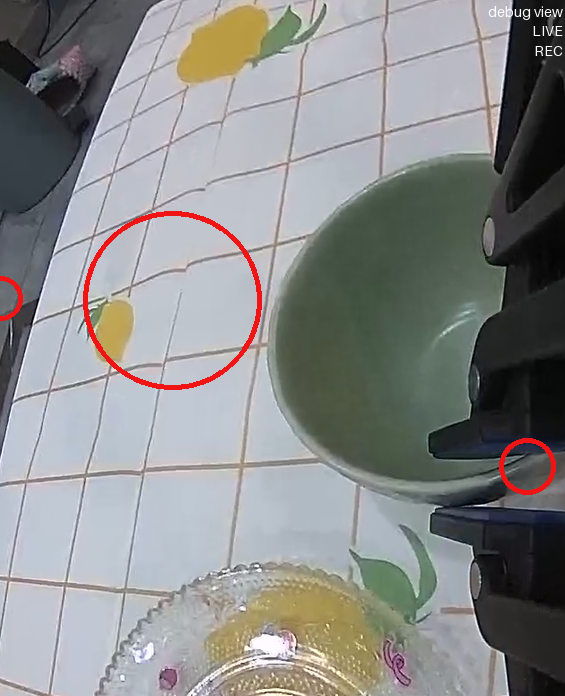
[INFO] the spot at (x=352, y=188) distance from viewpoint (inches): 10.8
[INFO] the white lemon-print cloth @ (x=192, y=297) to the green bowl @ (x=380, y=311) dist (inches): 4.8
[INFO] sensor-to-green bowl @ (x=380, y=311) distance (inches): 7.8
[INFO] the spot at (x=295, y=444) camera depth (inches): 9.1
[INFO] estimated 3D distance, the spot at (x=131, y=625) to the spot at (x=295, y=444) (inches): 3.7
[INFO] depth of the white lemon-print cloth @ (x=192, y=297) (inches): 11.7
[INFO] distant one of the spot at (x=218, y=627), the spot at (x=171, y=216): spot at (x=171, y=216)
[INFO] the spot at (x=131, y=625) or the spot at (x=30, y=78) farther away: spot at (x=30, y=78)
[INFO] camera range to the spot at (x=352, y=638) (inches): 7.4
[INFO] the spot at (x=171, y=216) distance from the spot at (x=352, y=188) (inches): 4.1
